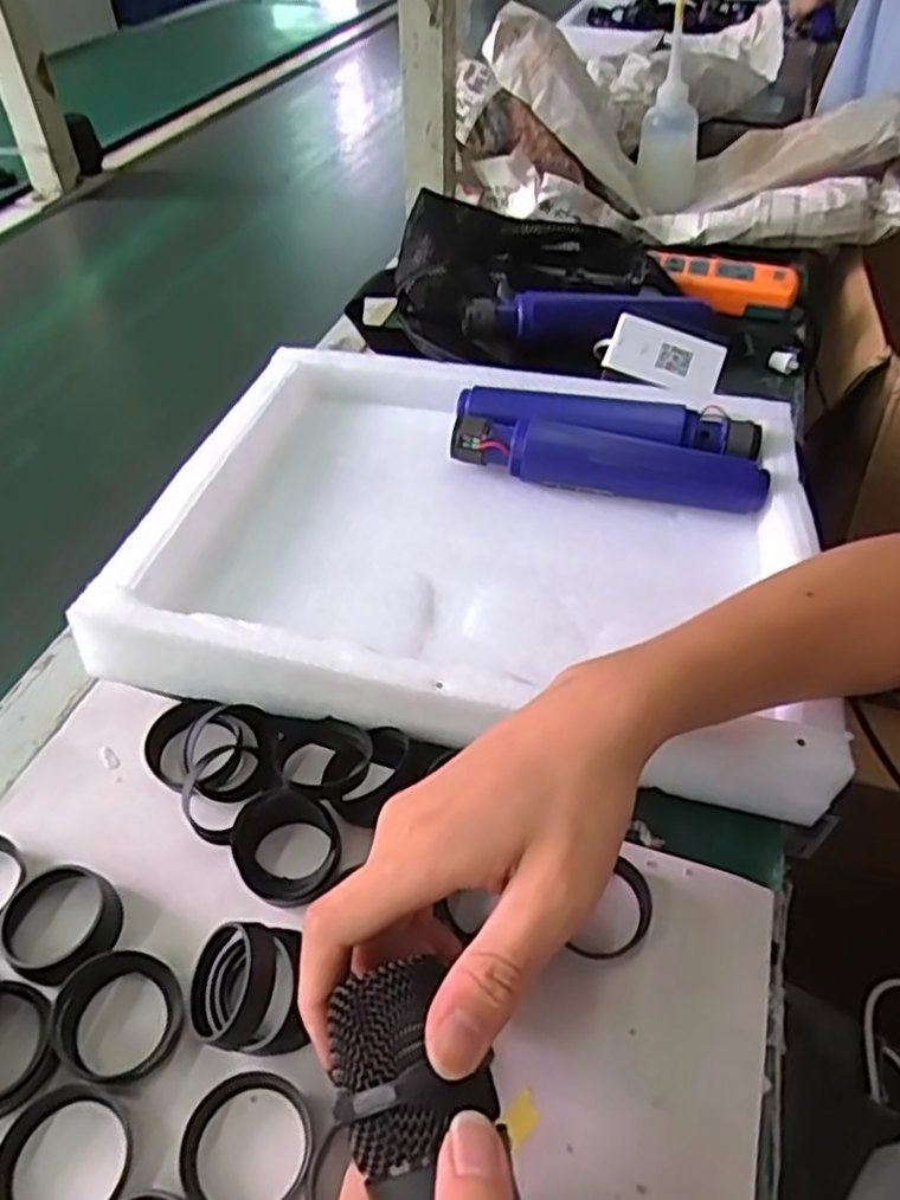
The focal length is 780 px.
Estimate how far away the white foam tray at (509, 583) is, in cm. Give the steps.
Edges: (66, 611), (853, 770)
Actual span ≈ 45.1 cm
Span in the image = √((853 - 66)² + (770 - 611)²) = 803 px
Distance = focal length × actual span / span in the image = 780 × 45.1 / 803 = 43.8 cm
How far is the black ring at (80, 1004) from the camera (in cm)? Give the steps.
Edges: (118, 951), (118, 1086)
Actual span ≈ 5.1 cm
Span in the image = 1086 - 951 = 135 px
Distance = focal length × actual span / span in the image = 780 × 5.1 / 135 = 29.5 cm
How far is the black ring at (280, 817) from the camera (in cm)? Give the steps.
Edges: (285, 788), (285, 907)
Actual span ≈ 5.1 cm
Span in the image = 907 - 788 = 119 px
Distance = focal length × actual span / span in the image = 780 × 5.1 / 119 = 33.4 cm
